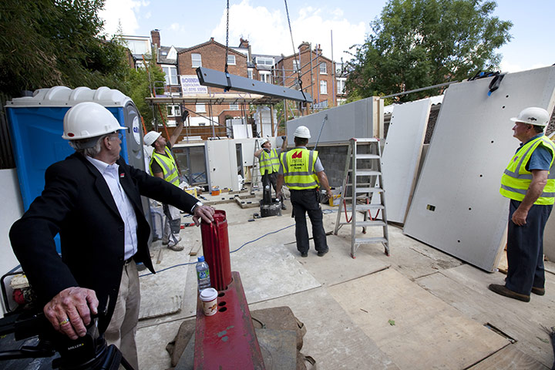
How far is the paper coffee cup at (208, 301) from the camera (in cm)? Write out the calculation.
Edge pixels: (209, 287), (207, 316)
True span ≈ 18.3 cm
Span in the image = √((209 - 207)² + (316 - 287)²) = 29 px
Focal length ≈ 240 px
Distance from the camera = focal length · true span / span in the image = 240 · 18.3 / 29 = 151.4 cm
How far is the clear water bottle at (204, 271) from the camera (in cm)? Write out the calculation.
Edge pixels: (201, 255), (204, 288)
True span ≈ 24.3 cm
Span in the image = √((204 - 201)² + (288 - 255)²) = 33 px
Distance from the camera = focal length · true span / span in the image = 240 · 24.3 / 33 = 176.7 cm
